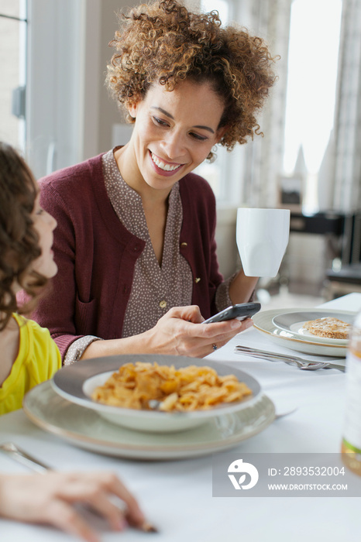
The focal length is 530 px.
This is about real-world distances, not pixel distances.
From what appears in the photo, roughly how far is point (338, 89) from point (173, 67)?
14.8 feet

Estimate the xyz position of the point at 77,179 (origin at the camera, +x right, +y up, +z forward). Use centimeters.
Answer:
(-27, 25, 142)

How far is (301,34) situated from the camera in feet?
16.4

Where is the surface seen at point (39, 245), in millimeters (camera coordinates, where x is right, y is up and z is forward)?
(-218, 40, 825)

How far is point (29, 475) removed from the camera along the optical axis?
50cm

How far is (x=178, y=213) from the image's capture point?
166cm

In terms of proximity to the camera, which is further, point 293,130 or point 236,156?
point 293,130

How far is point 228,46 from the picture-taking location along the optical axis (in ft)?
4.74

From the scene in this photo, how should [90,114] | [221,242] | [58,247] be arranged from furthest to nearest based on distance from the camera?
[221,242]
[90,114]
[58,247]

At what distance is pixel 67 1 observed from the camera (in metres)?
2.20

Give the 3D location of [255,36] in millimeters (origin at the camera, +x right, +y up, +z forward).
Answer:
(221, 691, 1567)

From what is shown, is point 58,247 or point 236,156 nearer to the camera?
point 58,247

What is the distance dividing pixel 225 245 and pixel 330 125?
219 cm

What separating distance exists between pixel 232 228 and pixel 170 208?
8.43 ft

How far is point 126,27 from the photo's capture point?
5.10ft

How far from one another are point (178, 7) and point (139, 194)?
0.52 meters

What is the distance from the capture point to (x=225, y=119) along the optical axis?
157 cm

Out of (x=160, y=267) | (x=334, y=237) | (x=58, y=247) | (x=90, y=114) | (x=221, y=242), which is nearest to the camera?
(x=58, y=247)

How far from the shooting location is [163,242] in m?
1.59

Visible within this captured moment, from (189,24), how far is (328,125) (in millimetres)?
4292

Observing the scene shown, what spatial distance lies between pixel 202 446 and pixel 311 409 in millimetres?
286

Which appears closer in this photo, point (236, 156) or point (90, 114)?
point (90, 114)

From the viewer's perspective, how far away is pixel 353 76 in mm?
5301
